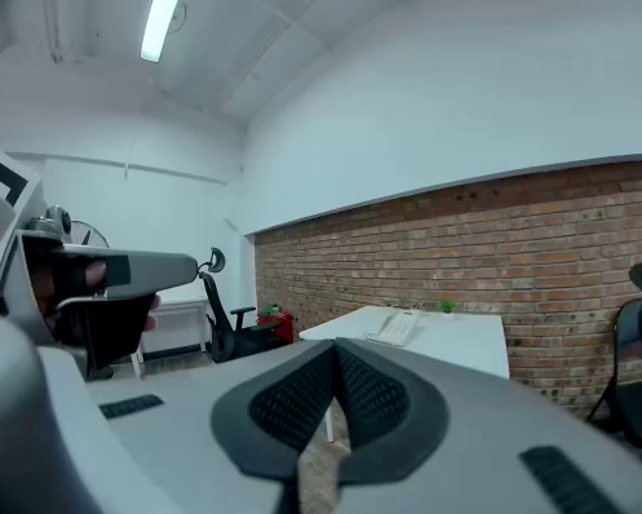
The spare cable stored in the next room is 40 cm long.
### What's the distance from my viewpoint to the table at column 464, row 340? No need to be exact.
It's 0.6 m away.

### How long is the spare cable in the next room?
40 cm

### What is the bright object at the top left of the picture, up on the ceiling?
It is a long, lit ceiling light.

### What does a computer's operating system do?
It manages the computer's hardware and lets other programs run on it.

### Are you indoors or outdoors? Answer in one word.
Indoors

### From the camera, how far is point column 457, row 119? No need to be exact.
It's 0.7 m away.

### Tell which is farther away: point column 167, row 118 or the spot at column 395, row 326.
I think point column 167, row 118.

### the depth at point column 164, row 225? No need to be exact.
I'd estimate 1.8 m.

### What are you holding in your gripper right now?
Nothing.

